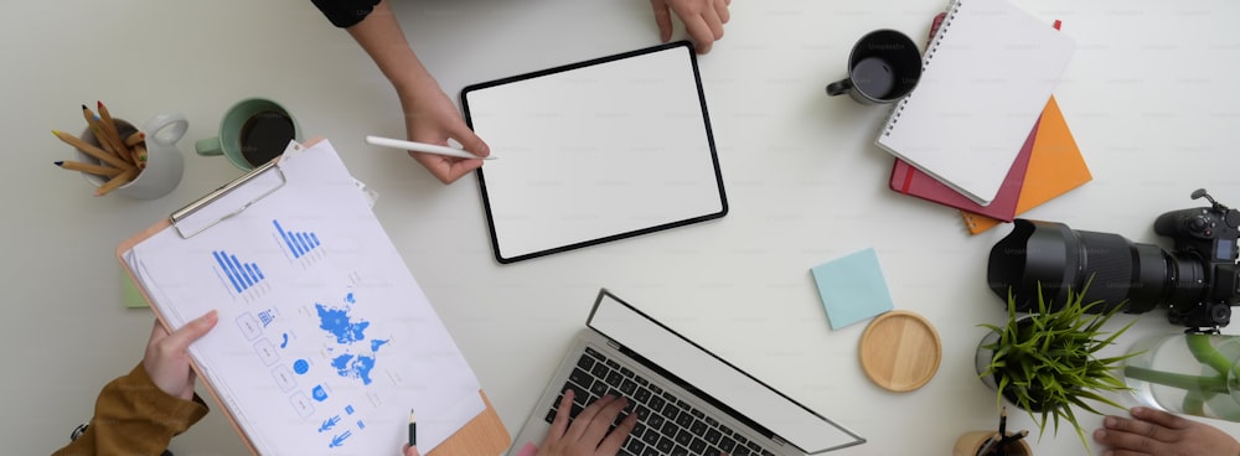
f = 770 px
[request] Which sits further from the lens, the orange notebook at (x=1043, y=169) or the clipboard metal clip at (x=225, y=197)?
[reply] The orange notebook, it's more distant.
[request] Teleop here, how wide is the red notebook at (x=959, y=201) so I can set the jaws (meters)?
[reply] About 0.158 meters across.
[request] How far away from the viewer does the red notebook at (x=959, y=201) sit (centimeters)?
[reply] The depth is 92.5 centimeters.
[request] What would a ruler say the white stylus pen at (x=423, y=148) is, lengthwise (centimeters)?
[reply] Somewhere around 14.1 centimeters.
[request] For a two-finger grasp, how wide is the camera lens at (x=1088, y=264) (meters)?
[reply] Approximately 0.080 meters.
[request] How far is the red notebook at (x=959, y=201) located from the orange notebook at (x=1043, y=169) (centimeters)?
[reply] approx 11.1 centimeters
